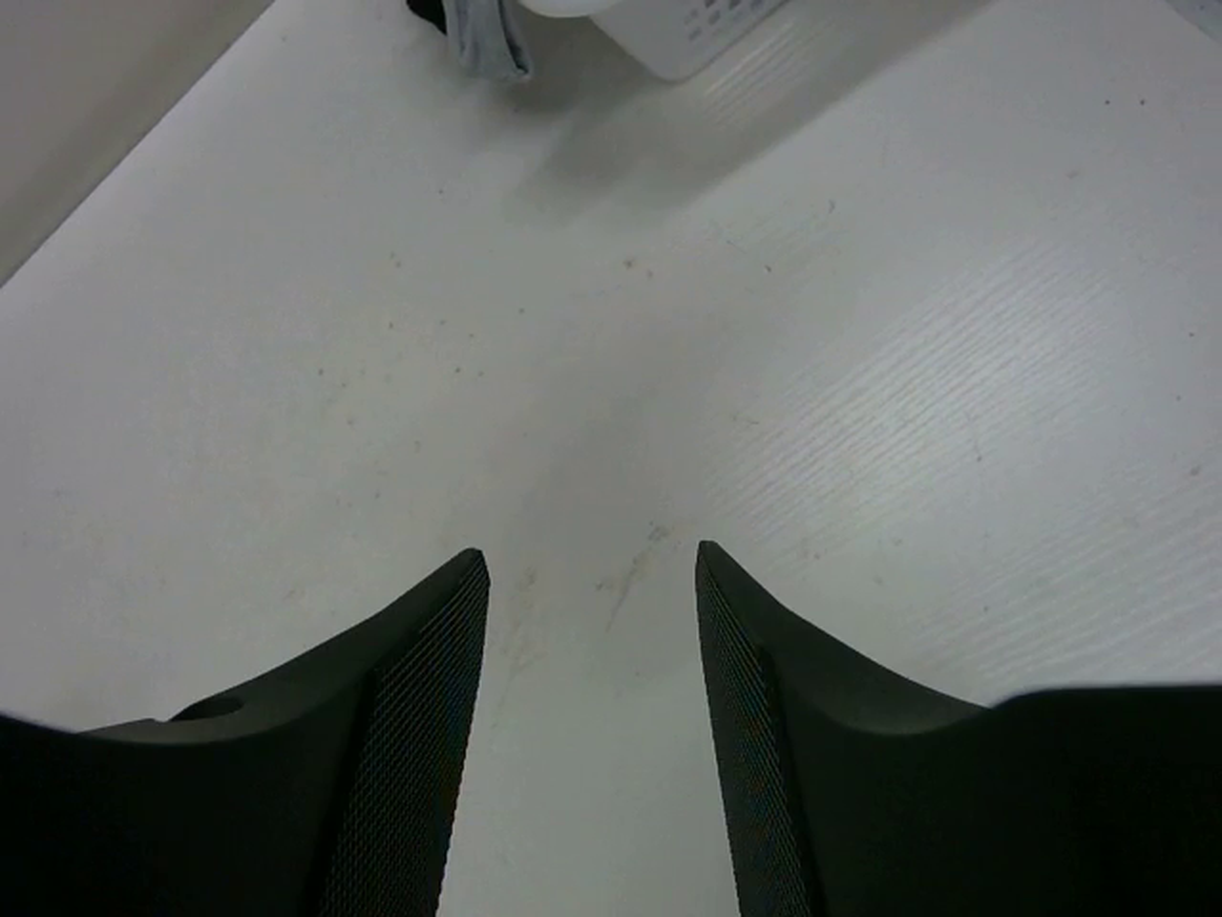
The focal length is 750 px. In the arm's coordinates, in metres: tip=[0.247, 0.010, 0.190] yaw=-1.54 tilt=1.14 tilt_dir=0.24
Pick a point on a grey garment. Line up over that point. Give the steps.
Grey garment: at (485, 39)
Spot straight below the gripper: (785, 598)
Gap right in the image ≈ -0.083 m
Gap up in the image ≈ 0.221 m
Image right, in the arm's axes = (cos(yaw), sin(yaw)) = (cos(-1.54), sin(-1.54)) = (0.031, -1.000)
Image up, in the arm's axes = (-sin(yaw), cos(yaw)) = (1.000, 0.031)
Move = gap right * image right + gap up * image up = -0.083 * (0.031, -1.000) + 0.221 * (1.000, 0.031) = (0.218, 0.090) m
Target = tip + move = (0.247, 0.010) + (0.218, 0.090) = (0.465, 0.100) m
Length of the move = sqrt(0.218^2 + 0.090^2) = 0.236 m
Lined up already (within 0.02 m)? 0.236 >= 0.02, so no
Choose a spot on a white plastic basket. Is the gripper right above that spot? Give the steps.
White plastic basket: at (673, 37)
Spot straight below the gripper: (785, 598)
Gap right in the image ≈ -0.023 m
Gap up in the image ≈ 0.245 m
Image right, in the arm's axes = (cos(yaw), sin(yaw)) = (cos(-1.54), sin(-1.54)) = (0.031, -1.000)
Image up, in the arm's axes = (-sin(yaw), cos(yaw)) = (1.000, 0.031)
Move = gap right * image right + gap up * image up = -0.023 * (0.031, -1.000) + 0.245 * (1.000, 0.031) = (0.244, 0.031) m
Target = tip + move = (0.247, 0.010) + (0.244, 0.031) = (0.491, 0.041) m
Length of the move = sqrt(0.244^2 + 0.031^2) = 0.246 m
Lined up (within 0.02 m)? 0.246 >= 0.02, so no
